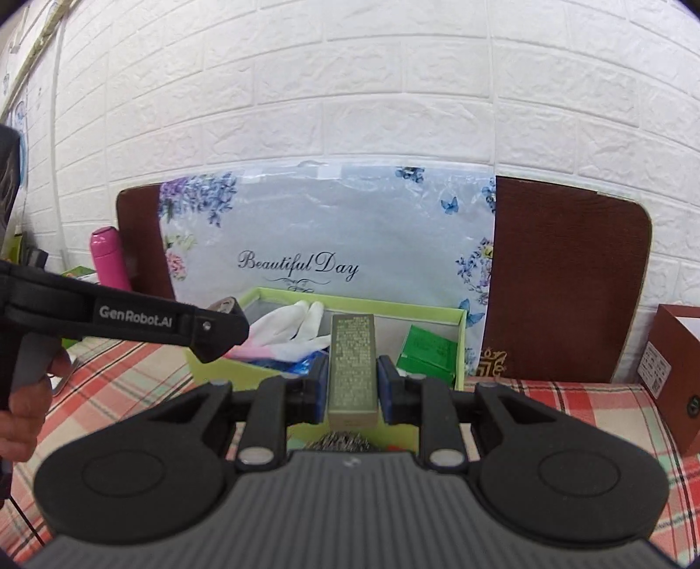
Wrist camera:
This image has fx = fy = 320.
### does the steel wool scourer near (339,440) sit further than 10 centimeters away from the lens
Yes

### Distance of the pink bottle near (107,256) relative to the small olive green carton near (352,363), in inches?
21.5 inches

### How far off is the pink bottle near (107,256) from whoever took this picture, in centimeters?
45.9 centimeters

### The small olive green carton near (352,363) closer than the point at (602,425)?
Yes

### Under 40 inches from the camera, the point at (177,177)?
Yes

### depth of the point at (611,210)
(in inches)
10.5 inches

